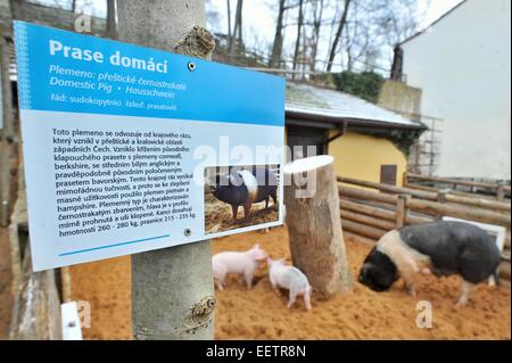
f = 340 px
In this picture, how far from the camera is the black and white pig located at (431, 256)? Roughly is fine. Say it as you would aloud.
Answer:
Three hundred fifty-five centimetres.
